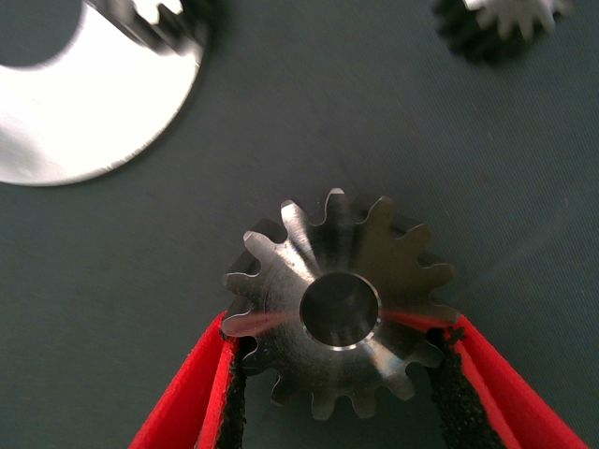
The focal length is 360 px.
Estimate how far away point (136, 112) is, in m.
0.136
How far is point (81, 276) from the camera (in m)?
0.149
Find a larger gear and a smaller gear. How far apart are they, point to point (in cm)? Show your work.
Larger gear: pixel (342, 303), depth ≈ 7.5 cm
Smaller gear: pixel (505, 24), depth ≈ 12.3 cm
Difference across the image ≈ 10.5 cm
Depth difference = 12.3 - 7.5 = 4.8 cm
Straight-line distance = √(difference across the image² + depth difference²) = √(10.5² + 4.8²) = 11.5 cm
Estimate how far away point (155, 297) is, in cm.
15.2
